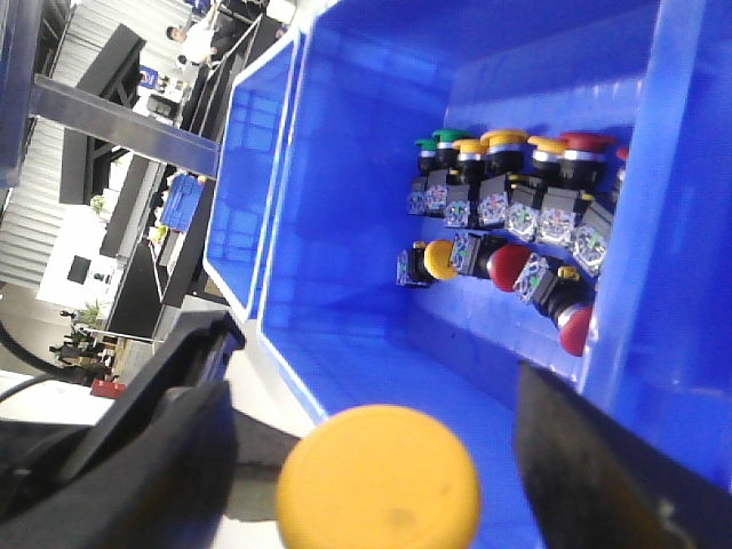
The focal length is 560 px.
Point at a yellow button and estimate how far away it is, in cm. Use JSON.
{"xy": [382, 477], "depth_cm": 9.7}
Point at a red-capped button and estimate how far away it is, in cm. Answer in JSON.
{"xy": [588, 142], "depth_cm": 36.3}
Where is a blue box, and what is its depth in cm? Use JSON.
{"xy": [395, 71], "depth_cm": 57.0}
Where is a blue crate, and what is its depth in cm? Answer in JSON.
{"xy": [257, 122], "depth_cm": 97.4}
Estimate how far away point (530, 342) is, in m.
0.419
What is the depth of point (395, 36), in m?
0.536
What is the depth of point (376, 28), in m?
0.522
